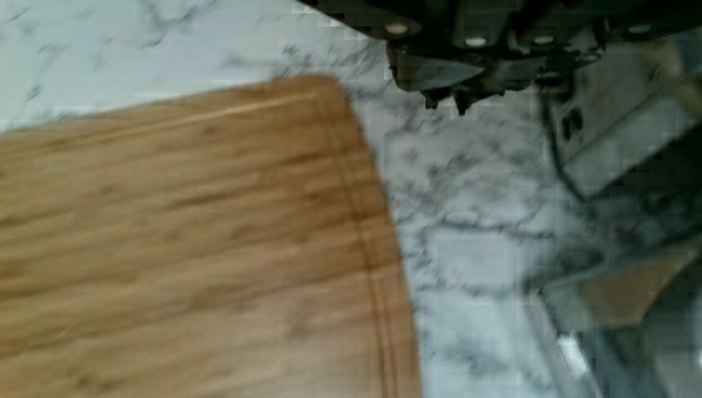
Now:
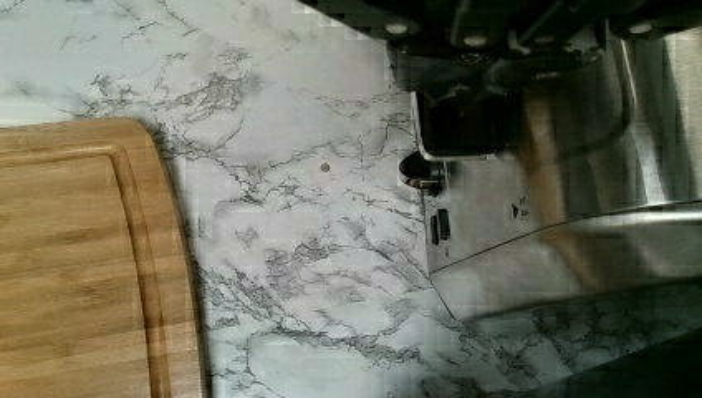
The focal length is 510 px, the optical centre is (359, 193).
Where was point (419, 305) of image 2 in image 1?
[549, 199]
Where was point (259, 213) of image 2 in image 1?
[417, 138]
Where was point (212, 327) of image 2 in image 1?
[395, 223]
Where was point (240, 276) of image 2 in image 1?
[410, 186]
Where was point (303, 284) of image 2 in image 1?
[457, 188]
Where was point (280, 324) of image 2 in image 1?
[444, 218]
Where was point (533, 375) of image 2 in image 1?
[645, 245]
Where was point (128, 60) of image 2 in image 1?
[305, 33]
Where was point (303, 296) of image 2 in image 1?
[458, 197]
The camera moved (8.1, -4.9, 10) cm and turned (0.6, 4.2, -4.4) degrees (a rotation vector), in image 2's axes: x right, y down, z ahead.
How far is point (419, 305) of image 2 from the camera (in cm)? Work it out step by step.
Same point in image 1: (549, 199)
Lens distortion: small
With the camera's turn undone = (549, 199) rotated by (-0.6, -4.2, 4.4) degrees = (506, 217)
Shift in y = 217 − 305 = -88 px
Pixels from centre = 217 − 193 = 24 px
Depth = (focal length × move down − pixels from centre × move ahead) ÷ shift = (510 × (-4.9) − 24 × 10) ÷ (-88) = (-2499 − 240) ÷ (-88) = -2739 ÷ (-88) = 31.1 cm
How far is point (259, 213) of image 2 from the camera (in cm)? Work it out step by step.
Same point in image 1: (417, 138)
Lens distortion: small
With the camera's turn undone = (417, 138) rotated by (-0.6, -4.2, 4.4) degrees = (383, 147)
Shift in x = 383 − 259 = 124 px
Pixels from centre = 383 − 359 = 24 px
Depth = (focal length × move right − pixels from centre × move ahead) ÷ shift = (510 × 8.1 − 24 × 10) ÷ 124 = (4131 − 240) ÷ 124 = 3891 ÷ 124 = 31.4 cm
